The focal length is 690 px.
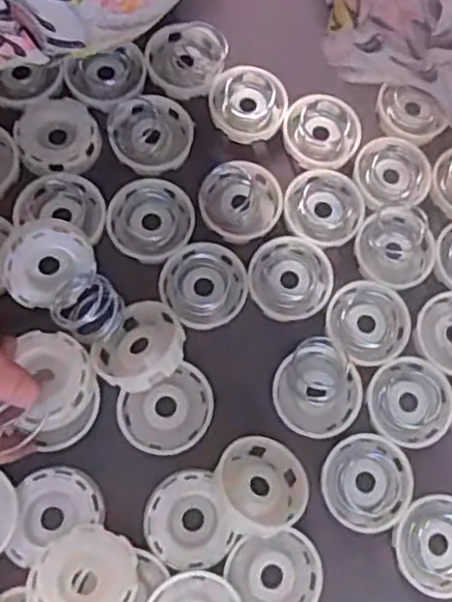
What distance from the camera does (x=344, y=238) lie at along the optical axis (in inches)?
20.69

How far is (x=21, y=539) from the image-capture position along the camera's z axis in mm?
452

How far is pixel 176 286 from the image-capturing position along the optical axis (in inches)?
19.69

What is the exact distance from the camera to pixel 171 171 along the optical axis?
0.533 meters

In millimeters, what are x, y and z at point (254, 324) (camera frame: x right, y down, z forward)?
(21, 16, 499)

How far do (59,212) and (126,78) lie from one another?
0.121 metres

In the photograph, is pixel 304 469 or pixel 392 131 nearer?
pixel 304 469

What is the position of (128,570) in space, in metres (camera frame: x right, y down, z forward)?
(-0.055, 0.156, 0.430)

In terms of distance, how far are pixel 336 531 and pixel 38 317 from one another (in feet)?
0.811

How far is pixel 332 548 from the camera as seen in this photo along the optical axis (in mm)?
474

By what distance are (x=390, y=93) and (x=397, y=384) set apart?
23.6 cm

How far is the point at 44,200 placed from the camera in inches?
20.23

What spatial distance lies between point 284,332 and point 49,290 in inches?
6.46

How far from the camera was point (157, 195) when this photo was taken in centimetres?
51.9

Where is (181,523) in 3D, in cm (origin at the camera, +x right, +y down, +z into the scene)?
(-2.6, 14.1, 46.3)

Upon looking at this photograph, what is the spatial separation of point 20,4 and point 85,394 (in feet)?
0.801

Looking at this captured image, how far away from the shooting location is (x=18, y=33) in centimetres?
32.0

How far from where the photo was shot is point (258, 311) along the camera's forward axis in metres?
0.502

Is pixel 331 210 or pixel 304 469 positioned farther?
pixel 331 210

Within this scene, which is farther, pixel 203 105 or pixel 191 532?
pixel 203 105

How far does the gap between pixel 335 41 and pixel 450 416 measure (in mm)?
270
